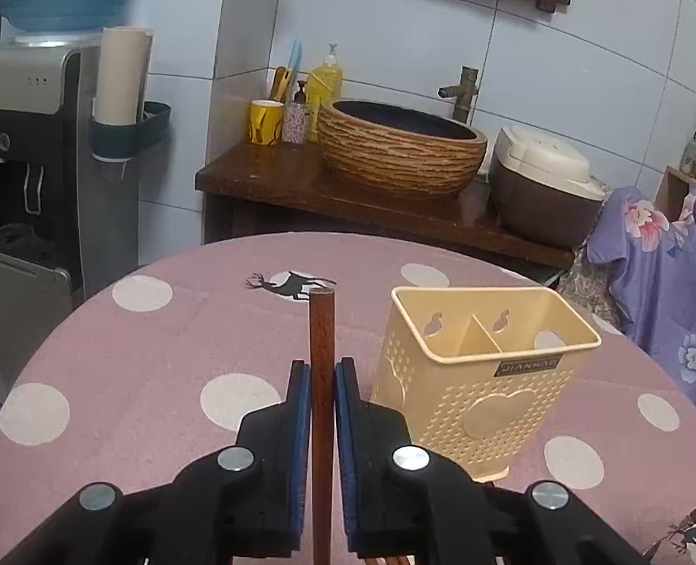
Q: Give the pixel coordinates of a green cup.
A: No green cup in view.
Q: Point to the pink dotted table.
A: 147,375
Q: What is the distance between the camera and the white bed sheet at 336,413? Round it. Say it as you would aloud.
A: Not visible.
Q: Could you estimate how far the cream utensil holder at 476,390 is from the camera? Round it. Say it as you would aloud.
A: Twenty-five centimetres.
